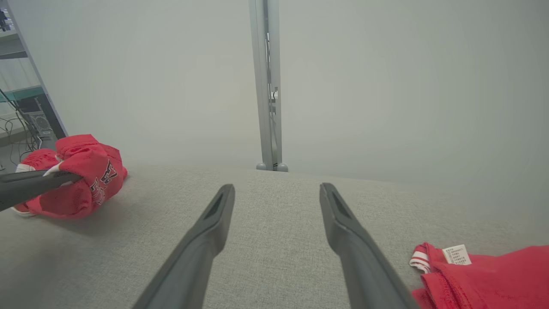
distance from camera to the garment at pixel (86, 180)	24.3 centimeters
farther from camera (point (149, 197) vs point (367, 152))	Point (367, 152)
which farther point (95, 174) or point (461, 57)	Point (461, 57)
